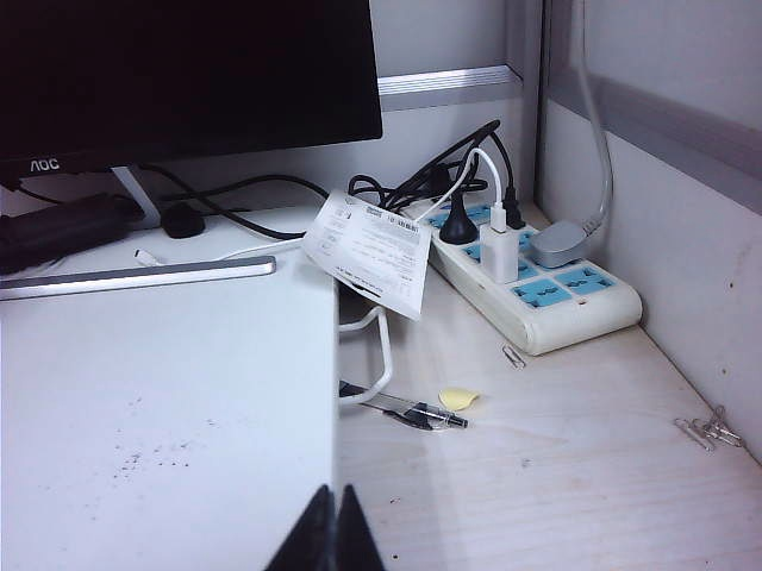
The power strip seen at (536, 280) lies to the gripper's right.
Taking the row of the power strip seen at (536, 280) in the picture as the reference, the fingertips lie below it.
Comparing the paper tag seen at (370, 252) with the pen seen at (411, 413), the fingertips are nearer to the pen.
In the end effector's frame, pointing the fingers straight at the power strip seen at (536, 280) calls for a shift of 5 inches to the right and 6 inches down.
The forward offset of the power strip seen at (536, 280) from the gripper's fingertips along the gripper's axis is 12 inches.
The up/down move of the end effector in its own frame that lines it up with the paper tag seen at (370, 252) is 5 inches down.
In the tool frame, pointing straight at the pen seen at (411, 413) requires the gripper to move down.
